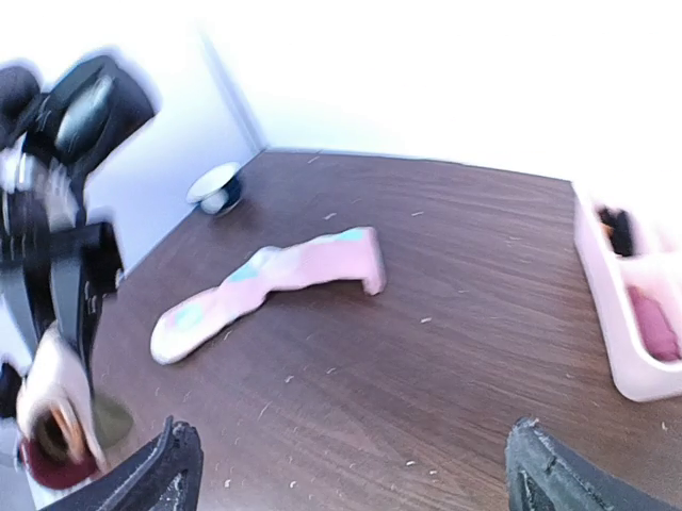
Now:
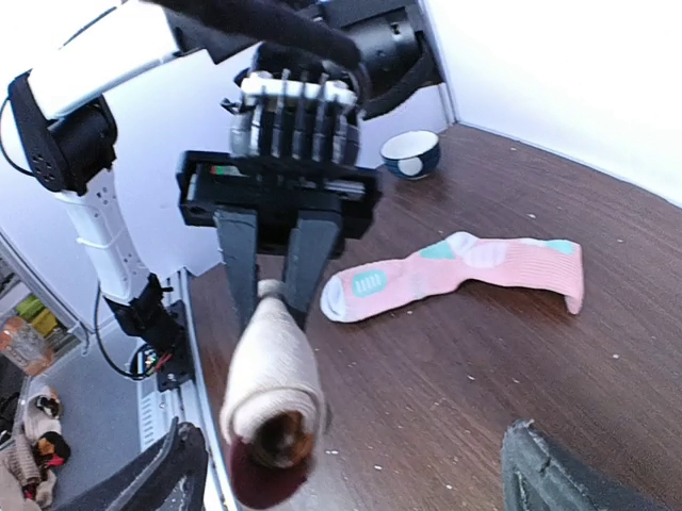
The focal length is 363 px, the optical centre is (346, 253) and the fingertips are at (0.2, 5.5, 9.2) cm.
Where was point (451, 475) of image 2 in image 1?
[290, 473]
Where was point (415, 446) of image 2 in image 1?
[252, 456]
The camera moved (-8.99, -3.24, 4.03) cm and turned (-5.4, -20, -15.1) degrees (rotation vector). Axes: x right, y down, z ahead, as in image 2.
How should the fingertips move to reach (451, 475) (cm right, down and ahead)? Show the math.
Match in image 1: (290, 473)
Lens distortion: too large to triangulate
Depth by eye: about 27.8 cm
Right of the camera: about 9.6 cm
Down from the camera: about 20.3 cm
Offset = (right, down, depth) - fingertips = (9.6, 20.3, 27.8) - (0.2, 5.5, 9.2) = (9.4, 14.8, 18.6) cm
Between the fingers? no
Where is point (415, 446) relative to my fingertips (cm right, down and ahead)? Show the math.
Match in image 1: (252, 456)
Lens distortion: too large to triangulate
Depth by eye: about 31.2 cm
Right of the camera: about 6.7 cm
Down from the camera: about 18.8 cm
Offset = (right, down, depth) - fingertips = (6.7, 18.8, 31.2) - (0.2, 5.5, 9.2) = (6.5, 13.3, 22.0) cm
Between the fingers? no
